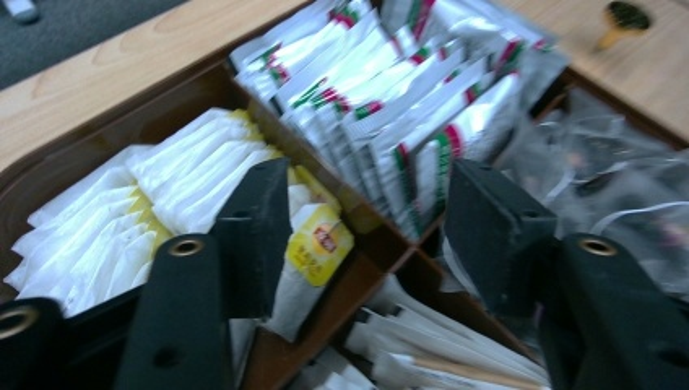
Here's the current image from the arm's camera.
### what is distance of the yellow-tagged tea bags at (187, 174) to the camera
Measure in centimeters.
15.9 centimeters.

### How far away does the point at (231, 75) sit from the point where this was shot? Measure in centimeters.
17.3 centimeters.

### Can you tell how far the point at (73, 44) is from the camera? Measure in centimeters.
116.6 centimeters.

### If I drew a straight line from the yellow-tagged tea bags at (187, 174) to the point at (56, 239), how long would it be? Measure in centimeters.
5.6 centimeters.

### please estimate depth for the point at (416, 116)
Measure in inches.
6.2 inches.

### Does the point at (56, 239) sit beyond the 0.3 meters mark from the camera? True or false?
False.

